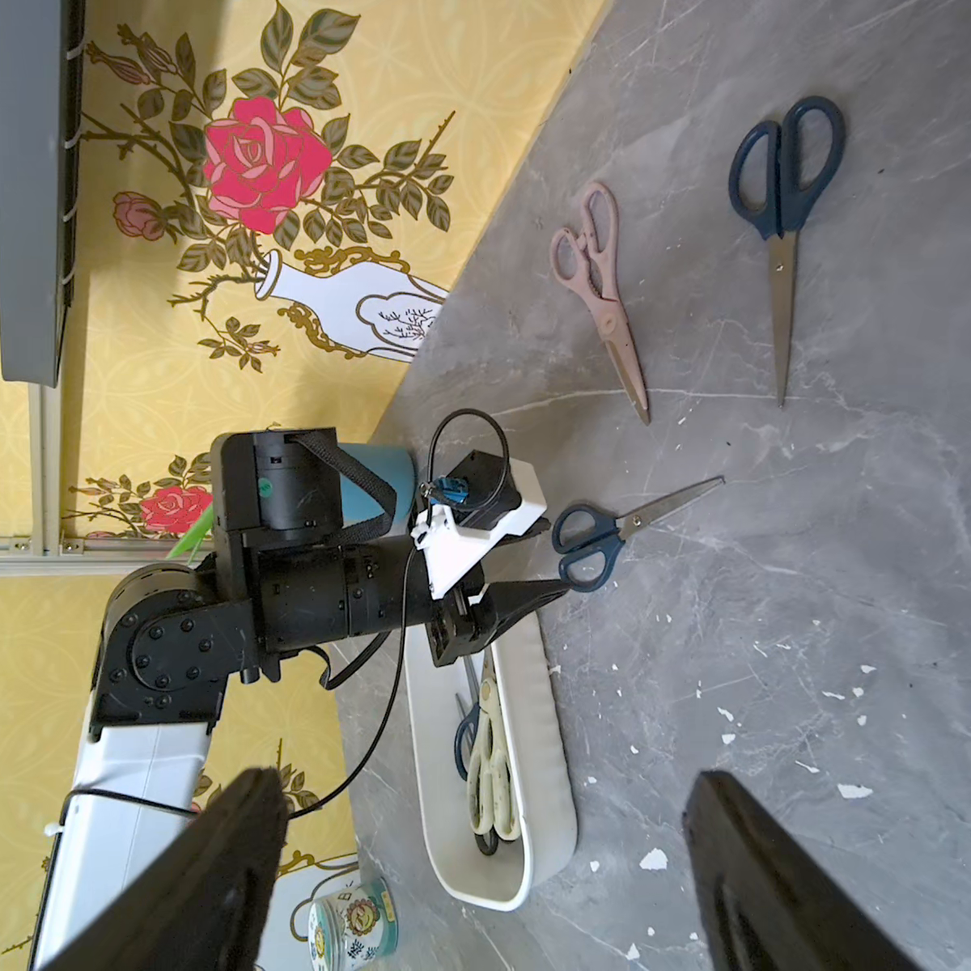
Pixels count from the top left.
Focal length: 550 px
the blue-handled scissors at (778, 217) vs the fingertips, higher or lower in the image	higher
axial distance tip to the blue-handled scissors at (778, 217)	31.2 centimetres
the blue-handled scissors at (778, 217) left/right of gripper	right
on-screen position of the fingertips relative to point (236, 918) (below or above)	above
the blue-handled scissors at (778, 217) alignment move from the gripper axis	right by 18.4 centimetres / up by 7.7 centimetres
